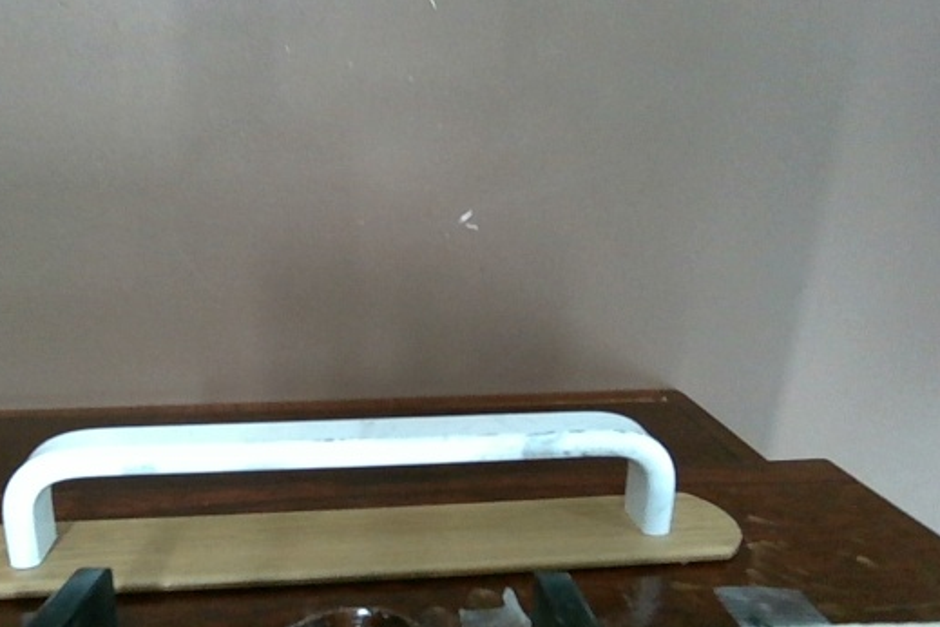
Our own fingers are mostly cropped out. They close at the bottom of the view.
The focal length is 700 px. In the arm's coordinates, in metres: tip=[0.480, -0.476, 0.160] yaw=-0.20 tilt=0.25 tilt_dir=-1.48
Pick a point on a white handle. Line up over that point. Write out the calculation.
White handle: pixel (328, 457)
Where the gripper would land: (324, 577)
Error right in the picture ≈ 0.002 m
Error up in the picture ≈ 0.029 m
Picture right, in the arm's axes = (cos(yaw), sin(yaw)) = (cos(-0.20), sin(-0.20)) = (0.980, -0.199)
Picture up, in the arm's axes = (-sin(yaw), cos(yaw)) = (0.199, 0.980)
Move = error right * picture right + error up * picture up = 0.002 * (0.980, -0.199) + 0.029 * (0.199, 0.980) = (0.008, 0.028) m
Goal = tip + move = (0.480, -0.476) + (0.008, 0.028) = (0.488, -0.448) m
Length of the move = sqrt(0.008^2 + 0.028^2) = 0.029 m
Lined up before the move (within 0.02 m)? 0.029 >= 0.02, so no
